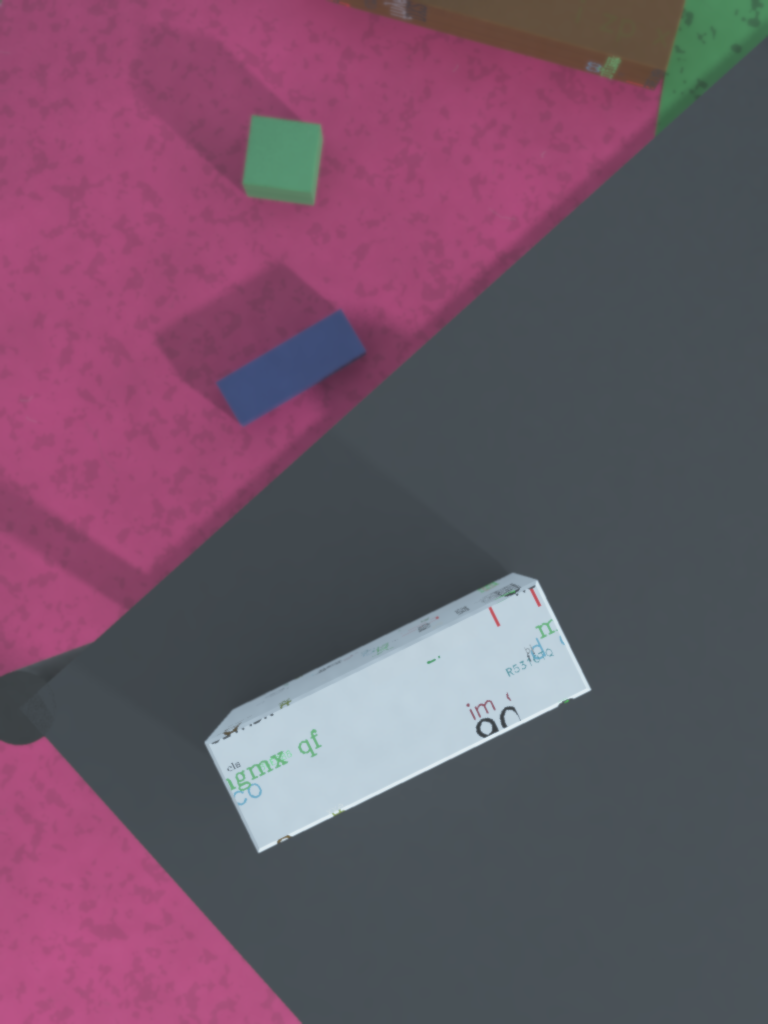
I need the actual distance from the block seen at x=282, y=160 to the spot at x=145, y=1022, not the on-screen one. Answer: About 43.4 centimetres
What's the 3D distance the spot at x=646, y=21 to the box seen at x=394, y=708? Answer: About 54.1 centimetres
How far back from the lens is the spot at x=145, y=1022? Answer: About 86.3 centimetres
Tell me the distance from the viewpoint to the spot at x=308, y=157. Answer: About 83.5 centimetres
